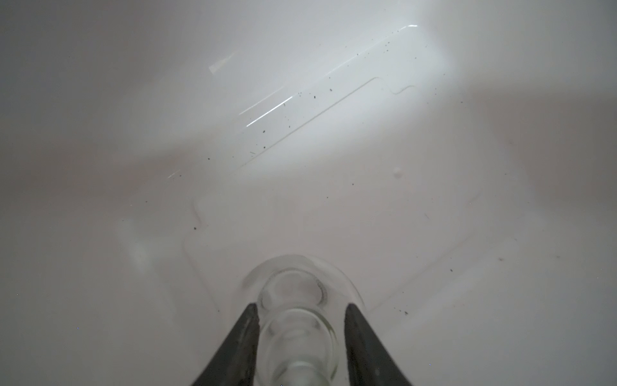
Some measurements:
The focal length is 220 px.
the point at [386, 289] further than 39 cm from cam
no
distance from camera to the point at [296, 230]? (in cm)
15.8
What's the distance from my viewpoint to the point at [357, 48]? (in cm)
16.5
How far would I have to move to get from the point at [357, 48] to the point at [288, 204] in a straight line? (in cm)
12.2
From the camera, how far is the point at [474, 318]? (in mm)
161
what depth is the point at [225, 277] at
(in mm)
154
